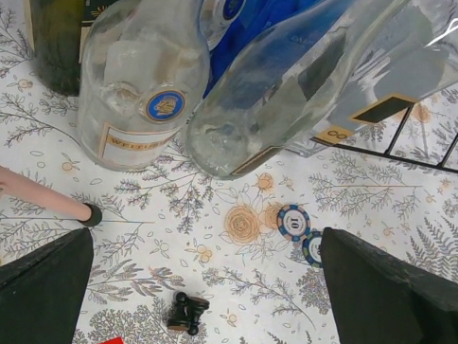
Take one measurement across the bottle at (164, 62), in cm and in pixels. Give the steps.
Real span ≈ 8.0 cm
Edge pixels: (85, 53), (208, 67)
Apparent span = sqrt((208 - 85)^2 + (67 - 53)^2) = 124 px
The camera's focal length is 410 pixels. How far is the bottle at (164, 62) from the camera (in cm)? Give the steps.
Distance from the camera = focal length * real span / apparent span = 410 * 8.0 / 124 = 26.5 cm
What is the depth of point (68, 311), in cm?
12.4
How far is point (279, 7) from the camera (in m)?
0.306
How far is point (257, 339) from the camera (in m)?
0.392
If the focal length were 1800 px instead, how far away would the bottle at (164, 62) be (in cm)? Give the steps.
Distance from the camera = focal length * real span / apparent span = 1800 * 8.0 / 124 = 116.1 cm
